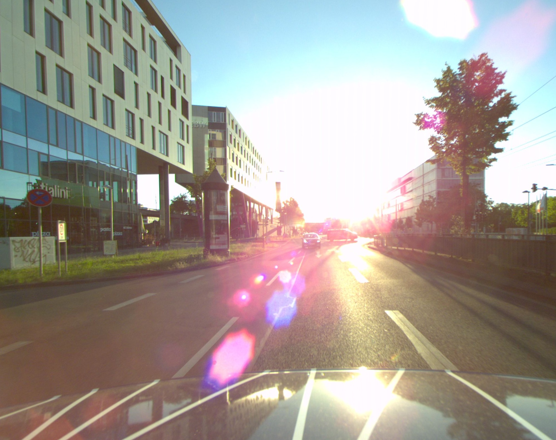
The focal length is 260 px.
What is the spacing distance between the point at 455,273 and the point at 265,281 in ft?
21.5

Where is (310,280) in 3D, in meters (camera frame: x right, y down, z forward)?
(1.22, 2.17, 9.18)

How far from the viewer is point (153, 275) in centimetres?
1091

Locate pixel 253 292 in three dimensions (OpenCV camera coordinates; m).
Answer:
(-0.66, 2.13, 7.70)

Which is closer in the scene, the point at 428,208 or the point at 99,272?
the point at 99,272

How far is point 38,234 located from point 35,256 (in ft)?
31.7

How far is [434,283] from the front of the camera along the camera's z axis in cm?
729

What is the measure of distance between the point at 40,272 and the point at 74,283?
3.33m

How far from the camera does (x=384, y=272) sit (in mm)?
9744

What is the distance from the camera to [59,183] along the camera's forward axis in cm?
2195

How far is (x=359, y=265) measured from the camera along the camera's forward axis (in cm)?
1220

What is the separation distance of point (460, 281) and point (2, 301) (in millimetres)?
12830

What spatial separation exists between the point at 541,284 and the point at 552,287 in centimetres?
32

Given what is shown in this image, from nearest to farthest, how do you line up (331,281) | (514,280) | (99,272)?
(514,280), (331,281), (99,272)

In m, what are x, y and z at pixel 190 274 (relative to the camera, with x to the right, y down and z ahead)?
(-3.62, 2.36, 11.68)

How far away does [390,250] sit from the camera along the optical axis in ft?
56.8

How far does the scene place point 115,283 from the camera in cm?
989

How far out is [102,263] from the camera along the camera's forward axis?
13.9m

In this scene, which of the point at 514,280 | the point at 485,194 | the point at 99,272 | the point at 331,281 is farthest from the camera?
the point at 485,194

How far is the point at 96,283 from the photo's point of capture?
9608 mm

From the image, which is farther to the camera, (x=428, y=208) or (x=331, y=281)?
(x=428, y=208)

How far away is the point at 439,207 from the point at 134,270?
233ft

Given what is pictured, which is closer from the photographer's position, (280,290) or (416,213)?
(280,290)
